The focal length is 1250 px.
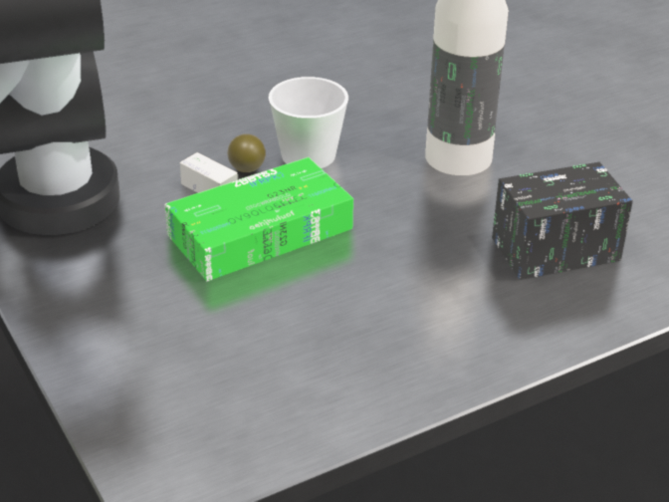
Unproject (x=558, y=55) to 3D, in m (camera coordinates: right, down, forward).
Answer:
(0.291, -0.254, 1.622)

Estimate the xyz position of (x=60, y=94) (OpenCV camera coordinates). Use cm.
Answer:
(-26.5, -15.1, 120.5)

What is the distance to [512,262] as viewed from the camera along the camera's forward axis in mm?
1263

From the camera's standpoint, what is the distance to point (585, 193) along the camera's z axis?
4.069 ft

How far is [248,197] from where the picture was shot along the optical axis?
1.290 meters

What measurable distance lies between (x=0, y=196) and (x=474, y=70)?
51.3 cm

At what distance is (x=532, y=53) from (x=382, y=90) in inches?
8.69

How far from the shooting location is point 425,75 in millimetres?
1576

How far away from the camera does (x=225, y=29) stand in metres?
1.666

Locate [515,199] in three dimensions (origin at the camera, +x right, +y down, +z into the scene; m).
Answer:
(0.178, -0.050, 1.230)

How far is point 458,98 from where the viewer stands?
4.394ft

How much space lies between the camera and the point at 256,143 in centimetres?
137.5

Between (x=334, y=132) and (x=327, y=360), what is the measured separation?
32.2cm

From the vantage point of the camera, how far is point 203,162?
1358 mm

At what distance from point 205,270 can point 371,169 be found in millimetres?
264

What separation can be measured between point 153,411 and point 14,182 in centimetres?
35.1

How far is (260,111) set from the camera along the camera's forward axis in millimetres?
1502
